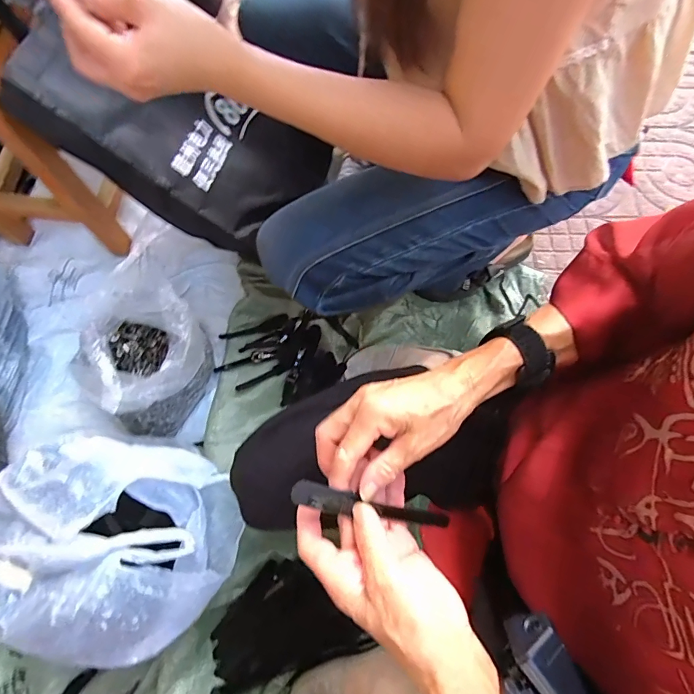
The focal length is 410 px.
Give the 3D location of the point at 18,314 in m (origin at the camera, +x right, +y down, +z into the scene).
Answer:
(-0.568, -0.056, 0.714)

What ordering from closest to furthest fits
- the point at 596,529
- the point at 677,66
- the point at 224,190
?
the point at 596,529 < the point at 677,66 < the point at 224,190

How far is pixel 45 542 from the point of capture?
494 mm

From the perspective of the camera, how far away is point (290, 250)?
506 millimetres

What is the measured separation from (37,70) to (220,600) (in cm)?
70.5

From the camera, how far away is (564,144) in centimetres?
44.3

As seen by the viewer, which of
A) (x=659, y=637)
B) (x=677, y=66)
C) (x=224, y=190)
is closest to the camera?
(x=659, y=637)

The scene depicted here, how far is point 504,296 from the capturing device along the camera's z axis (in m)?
0.773

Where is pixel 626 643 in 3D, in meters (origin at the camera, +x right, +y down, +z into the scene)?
(0.173, 0.183, 0.256)

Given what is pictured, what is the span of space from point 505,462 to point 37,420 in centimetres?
72.8

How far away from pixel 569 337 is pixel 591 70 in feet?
0.891

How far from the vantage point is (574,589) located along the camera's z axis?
0.295 meters

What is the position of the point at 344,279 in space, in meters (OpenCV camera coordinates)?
(-0.004, -0.085, 0.524)

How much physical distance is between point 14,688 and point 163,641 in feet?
0.955

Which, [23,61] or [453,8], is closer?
[453,8]

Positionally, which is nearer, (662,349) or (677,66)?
(662,349)

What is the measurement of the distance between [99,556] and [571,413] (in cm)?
54.8

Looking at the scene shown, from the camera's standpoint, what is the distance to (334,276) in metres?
0.519

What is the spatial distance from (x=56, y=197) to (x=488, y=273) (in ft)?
2.370

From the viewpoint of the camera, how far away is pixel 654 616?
239mm

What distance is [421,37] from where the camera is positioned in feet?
1.293

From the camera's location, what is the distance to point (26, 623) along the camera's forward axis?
47.9cm

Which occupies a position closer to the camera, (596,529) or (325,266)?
(596,529)
